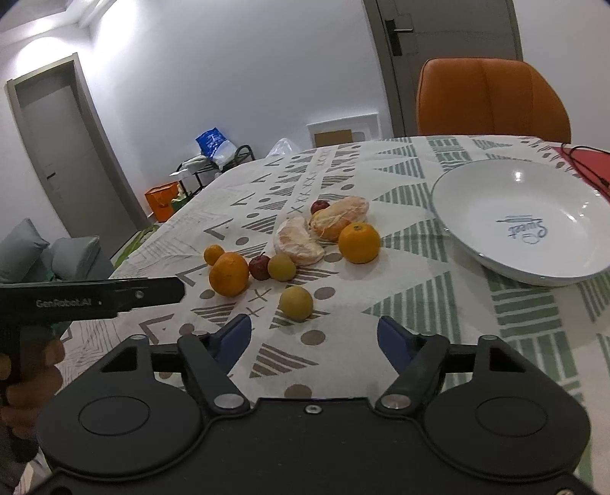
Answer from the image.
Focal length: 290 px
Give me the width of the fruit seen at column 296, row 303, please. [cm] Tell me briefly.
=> roughly 2.9 cm
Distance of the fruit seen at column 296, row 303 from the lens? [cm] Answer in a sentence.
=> The fruit seen at column 296, row 303 sits about 22.1 cm away.
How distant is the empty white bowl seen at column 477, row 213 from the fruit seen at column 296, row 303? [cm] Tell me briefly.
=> About 20.6 cm.
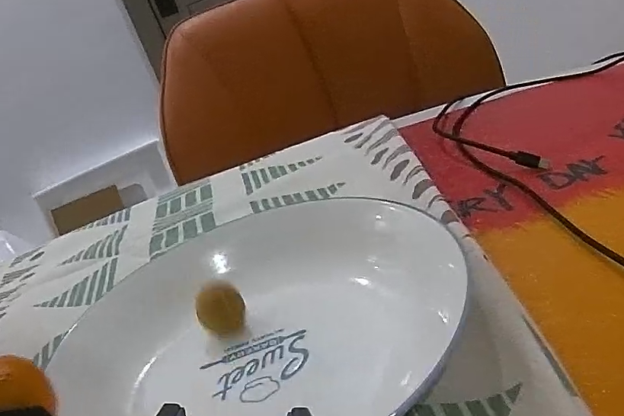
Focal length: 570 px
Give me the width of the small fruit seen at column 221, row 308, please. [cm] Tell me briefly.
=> roughly 2.6 cm
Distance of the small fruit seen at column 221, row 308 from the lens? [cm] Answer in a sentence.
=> The small fruit seen at column 221, row 308 sits about 29.6 cm away.
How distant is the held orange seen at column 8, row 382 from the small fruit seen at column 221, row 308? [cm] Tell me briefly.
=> About 12.7 cm.
